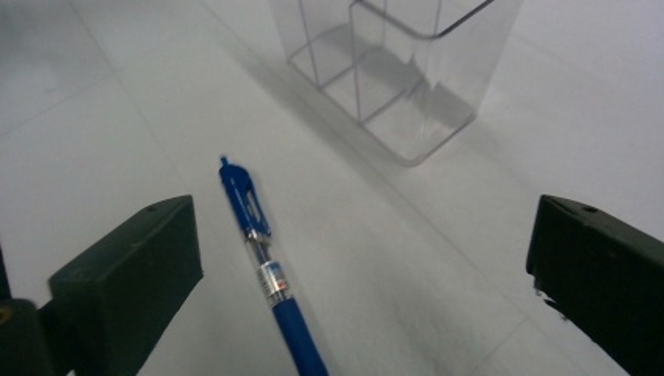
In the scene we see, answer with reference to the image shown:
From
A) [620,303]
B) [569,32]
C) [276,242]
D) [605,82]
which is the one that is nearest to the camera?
[620,303]

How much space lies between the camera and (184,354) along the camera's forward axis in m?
0.161

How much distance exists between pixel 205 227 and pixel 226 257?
0.074 ft

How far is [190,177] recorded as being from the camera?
0.208 meters

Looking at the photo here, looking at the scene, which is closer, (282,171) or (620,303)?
(620,303)

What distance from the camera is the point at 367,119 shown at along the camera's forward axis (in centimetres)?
20.6

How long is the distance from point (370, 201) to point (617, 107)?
6.06 inches

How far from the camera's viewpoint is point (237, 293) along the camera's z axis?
6.76 inches

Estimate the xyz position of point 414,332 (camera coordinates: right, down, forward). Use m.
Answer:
(0.038, 0.066, 0.154)

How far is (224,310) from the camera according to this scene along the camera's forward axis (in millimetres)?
168

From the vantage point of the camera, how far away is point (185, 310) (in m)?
0.170

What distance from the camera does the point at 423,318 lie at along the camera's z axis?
0.156 m

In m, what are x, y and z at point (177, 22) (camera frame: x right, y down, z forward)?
(-0.128, -0.138, 0.283)

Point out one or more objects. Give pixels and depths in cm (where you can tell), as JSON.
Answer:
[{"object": "pen", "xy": [268, 274], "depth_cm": 16.6}, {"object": "clear holder", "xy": [392, 71]}]

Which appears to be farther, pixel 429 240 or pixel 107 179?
pixel 107 179

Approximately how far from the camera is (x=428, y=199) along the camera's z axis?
0.182m

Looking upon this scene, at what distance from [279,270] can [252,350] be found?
0.125 ft

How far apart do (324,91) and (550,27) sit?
161mm
